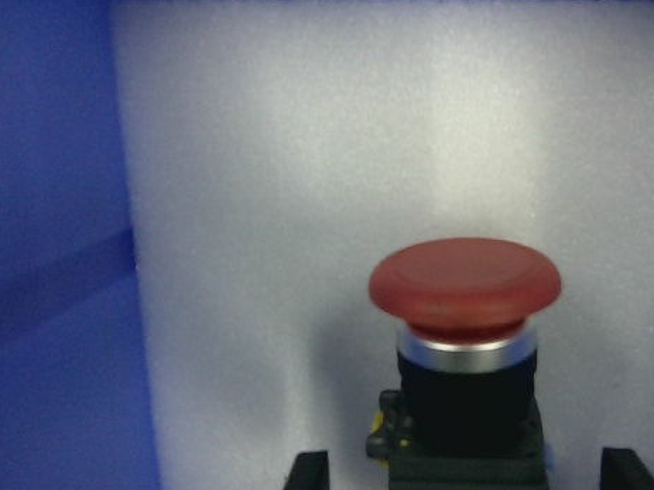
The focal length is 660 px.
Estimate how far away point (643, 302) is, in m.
0.156
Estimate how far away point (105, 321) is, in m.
0.151
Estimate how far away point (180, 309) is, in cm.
16.6
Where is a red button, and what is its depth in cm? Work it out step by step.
Pixel: (458, 291)
Edges: (369, 290), (561, 290)
Apparent size = 561 − 369 = 192 px
Real size ≈ 4.0 cm
Distance = focal length × real size ÷ apparent size = 660 × 4.0 ÷ 192 = 13.8 cm
